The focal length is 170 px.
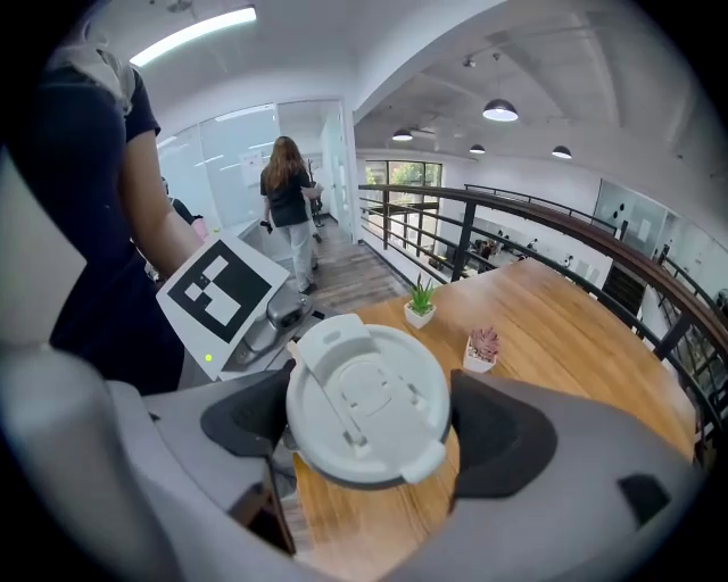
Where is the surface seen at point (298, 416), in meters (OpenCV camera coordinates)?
(-0.031, 0.059, 0.065)

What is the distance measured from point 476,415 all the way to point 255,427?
95mm

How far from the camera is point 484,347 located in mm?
238

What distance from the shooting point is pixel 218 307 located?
8.8 cm

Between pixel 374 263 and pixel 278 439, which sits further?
pixel 374 263

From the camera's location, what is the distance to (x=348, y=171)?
2.320 metres

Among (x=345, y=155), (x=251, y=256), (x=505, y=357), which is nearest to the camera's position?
(x=251, y=256)

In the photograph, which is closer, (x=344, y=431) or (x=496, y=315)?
(x=344, y=431)

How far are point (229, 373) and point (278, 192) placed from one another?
170.0cm

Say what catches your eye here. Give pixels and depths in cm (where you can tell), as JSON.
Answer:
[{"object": "person", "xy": [287, 194]}, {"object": "lid", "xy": [366, 399], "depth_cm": 7.0}]

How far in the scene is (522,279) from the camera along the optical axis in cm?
47.2

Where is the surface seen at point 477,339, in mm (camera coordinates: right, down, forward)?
(185, 85, 252)

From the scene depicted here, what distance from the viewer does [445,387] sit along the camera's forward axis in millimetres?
74

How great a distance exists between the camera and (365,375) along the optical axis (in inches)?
3.01

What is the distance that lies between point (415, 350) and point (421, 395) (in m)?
0.023

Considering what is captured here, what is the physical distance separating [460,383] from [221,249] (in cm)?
16.4

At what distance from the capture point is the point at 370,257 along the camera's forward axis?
247.9 cm

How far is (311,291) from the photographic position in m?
1.878
